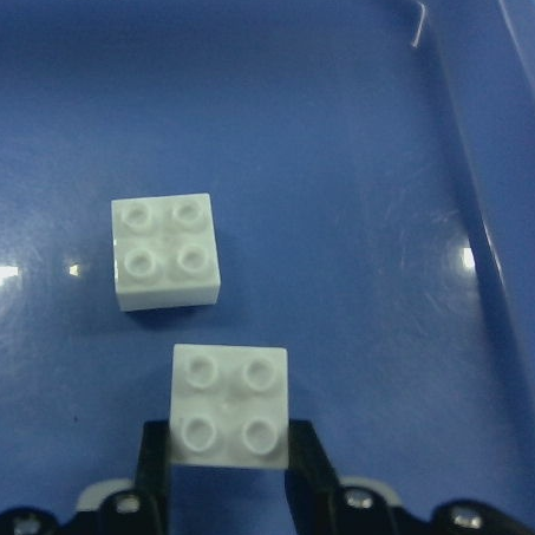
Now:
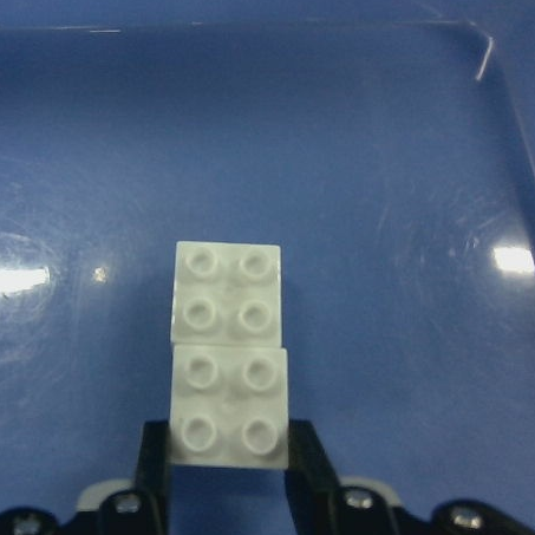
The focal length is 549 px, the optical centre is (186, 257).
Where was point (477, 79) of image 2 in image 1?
[414, 46]
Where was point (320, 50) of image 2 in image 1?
[264, 16]
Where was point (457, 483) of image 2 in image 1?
[378, 411]
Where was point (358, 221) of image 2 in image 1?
[294, 175]
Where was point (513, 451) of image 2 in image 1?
[430, 382]
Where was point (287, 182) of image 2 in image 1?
[229, 139]
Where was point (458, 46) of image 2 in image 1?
[394, 14]
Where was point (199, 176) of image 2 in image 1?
[145, 134]
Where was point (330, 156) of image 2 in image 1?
[269, 115]
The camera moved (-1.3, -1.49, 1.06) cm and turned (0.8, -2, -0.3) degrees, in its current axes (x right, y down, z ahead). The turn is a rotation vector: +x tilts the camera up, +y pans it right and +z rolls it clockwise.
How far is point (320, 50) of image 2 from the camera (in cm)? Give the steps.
Match in image 1: (264, 16)
Lens distortion: small
Without the rotation = (264, 16) rotated by (-0.8, 2, 0.3) degrees = (284, 24)
Shift in x = 284 - 320 = -36 px
Pixels from centre = 284 - 186 = 98 px
Depth = (focal length × move right - pixels from centre × move ahead) / shift = (549 × (-1.3) - 98 × 1.06) / (-36) = (-713.7 - 103.88) / (-36) = -817.58 / (-36) = 22.7 cm
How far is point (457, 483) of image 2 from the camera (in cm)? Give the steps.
Match in image 1: (378, 411)
Lens distortion: small
Without the rotation = (378, 411) rotated by (-0.8, 2, 0.3) degrees = (400, 422)
Shift in y = 422 - 483 = -61 px
Pixels from centre = 422 - 257 = 165 px
Depth = (focal length × move down - pixels from centre × move ahead) / shift = (549 × (-1.49) - 165 × 1.06) / (-61) = (-818.01 - 174.9) / (-61) = -992.91 / (-61) = 16.3 cm
